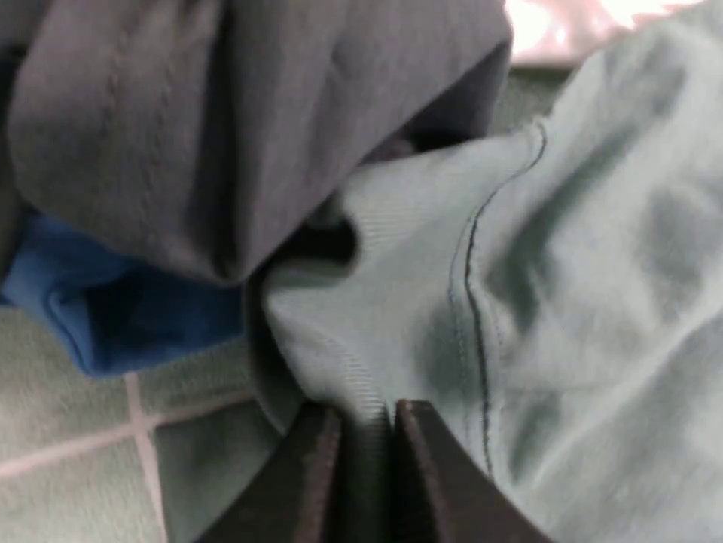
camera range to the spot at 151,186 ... 91 mm
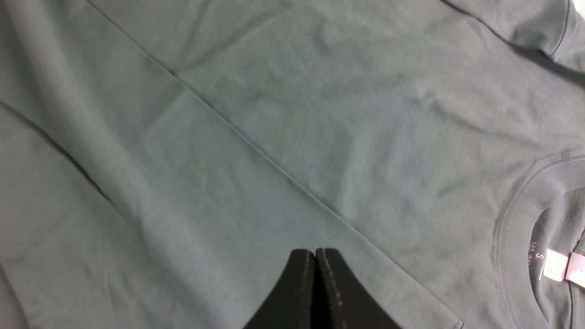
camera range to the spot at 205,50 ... 292 mm
